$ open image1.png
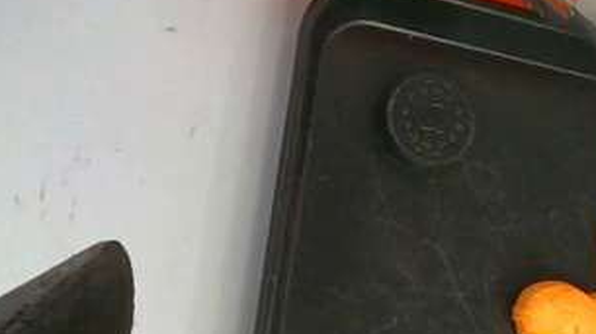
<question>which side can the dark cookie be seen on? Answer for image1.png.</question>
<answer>right</answer>
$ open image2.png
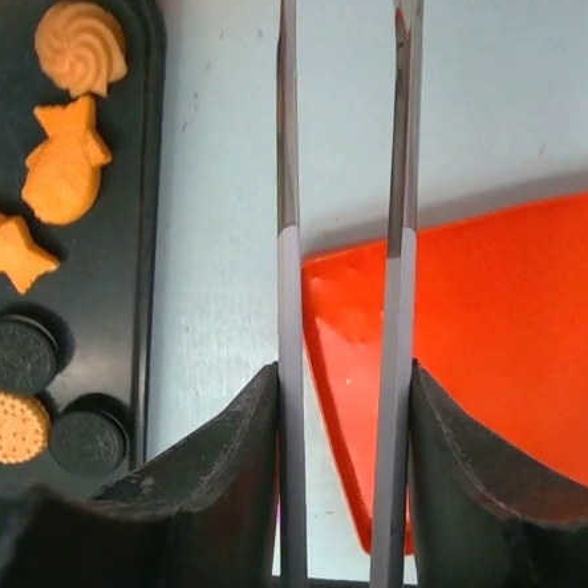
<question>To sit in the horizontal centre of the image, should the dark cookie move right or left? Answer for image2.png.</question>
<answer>right</answer>
